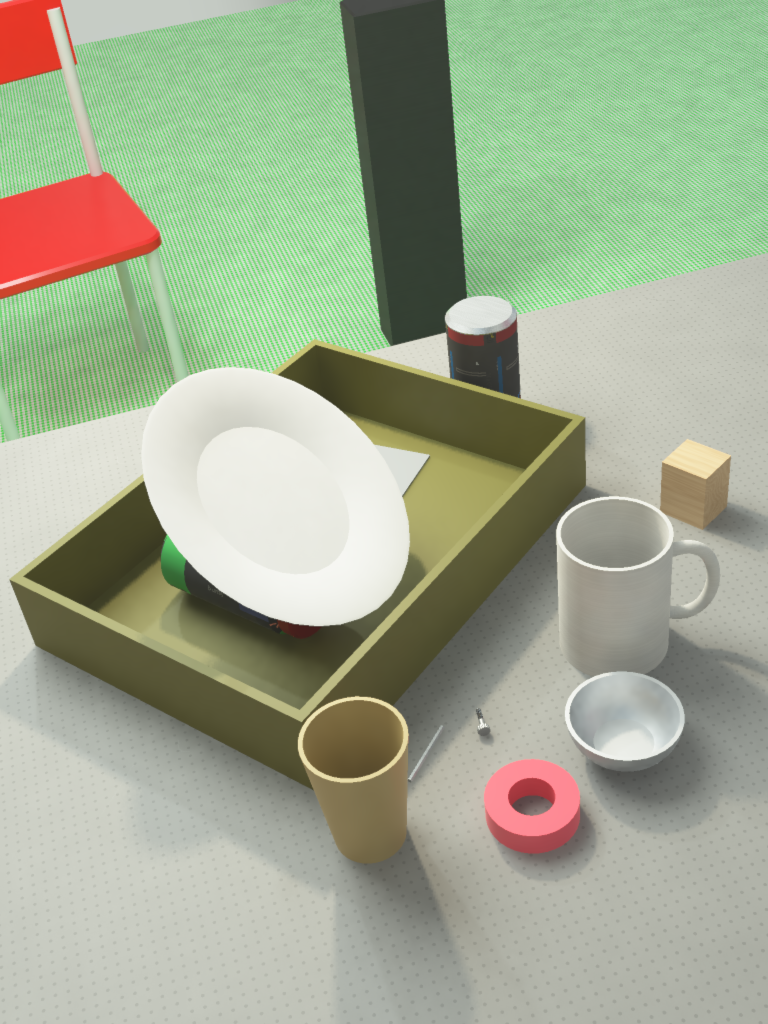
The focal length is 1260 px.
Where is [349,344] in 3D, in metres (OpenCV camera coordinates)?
(-0.083, -0.401, 3.008)

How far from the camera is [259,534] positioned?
0.967 meters

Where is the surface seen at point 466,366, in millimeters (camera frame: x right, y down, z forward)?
(76, -134, 1158)

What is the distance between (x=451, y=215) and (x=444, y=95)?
270 mm

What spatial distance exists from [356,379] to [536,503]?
0.259 meters

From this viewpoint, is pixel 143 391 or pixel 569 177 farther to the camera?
pixel 569 177

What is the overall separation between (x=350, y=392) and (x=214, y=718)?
1.396 feet

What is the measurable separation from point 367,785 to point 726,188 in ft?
9.853

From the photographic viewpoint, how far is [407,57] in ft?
8.369

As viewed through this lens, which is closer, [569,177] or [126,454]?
[126,454]

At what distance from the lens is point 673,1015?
0.740m

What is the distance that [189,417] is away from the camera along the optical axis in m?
0.981

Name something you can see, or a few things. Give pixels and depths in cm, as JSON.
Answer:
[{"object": "plate", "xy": [275, 496], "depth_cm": 99.7}]

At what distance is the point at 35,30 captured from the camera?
8.494 feet

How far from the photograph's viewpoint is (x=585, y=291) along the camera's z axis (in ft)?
10.111

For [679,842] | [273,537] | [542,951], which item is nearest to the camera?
[542,951]

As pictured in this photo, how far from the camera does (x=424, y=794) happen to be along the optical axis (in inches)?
34.87

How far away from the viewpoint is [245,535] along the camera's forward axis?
0.959 m
